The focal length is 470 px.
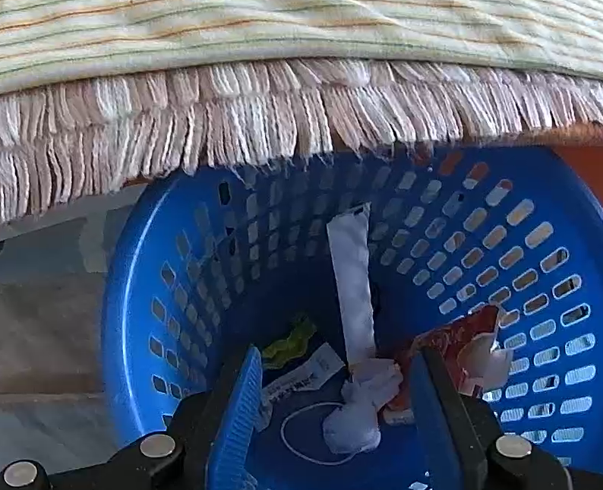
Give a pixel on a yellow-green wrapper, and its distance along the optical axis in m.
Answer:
[288, 344], 0.406 m

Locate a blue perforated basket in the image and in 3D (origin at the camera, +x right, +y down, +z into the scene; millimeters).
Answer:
(490, 231), at (123, -9, 287)

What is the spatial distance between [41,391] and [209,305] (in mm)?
217

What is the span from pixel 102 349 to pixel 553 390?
241mm

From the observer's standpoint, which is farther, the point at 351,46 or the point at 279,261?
the point at 279,261

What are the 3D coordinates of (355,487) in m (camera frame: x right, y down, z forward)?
(0.041, 0.198, 0.345)

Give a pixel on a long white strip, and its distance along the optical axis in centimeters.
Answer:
(352, 282), 34.3 centimeters

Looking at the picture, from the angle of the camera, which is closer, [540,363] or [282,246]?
[540,363]

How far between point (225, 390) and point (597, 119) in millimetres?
180

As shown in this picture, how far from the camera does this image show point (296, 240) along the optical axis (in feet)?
1.156

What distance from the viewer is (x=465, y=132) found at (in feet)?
0.508

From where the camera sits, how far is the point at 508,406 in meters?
0.280

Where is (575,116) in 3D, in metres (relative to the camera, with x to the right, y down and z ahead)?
(0.115, -0.054, 0.168)

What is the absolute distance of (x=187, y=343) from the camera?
27.7 centimetres

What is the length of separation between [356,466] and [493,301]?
0.181m

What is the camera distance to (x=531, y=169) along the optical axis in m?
0.234

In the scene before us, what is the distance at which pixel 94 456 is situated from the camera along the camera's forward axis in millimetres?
367

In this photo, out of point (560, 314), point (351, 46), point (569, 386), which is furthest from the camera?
point (560, 314)

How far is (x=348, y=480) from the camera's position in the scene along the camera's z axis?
354 mm

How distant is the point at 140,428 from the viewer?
0.153m

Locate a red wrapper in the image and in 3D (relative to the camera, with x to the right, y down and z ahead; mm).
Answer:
(456, 344), at (111, 72, 321)

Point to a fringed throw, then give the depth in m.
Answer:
[64,138], 0.126 m

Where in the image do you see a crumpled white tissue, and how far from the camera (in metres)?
(361, 420), 0.361 metres
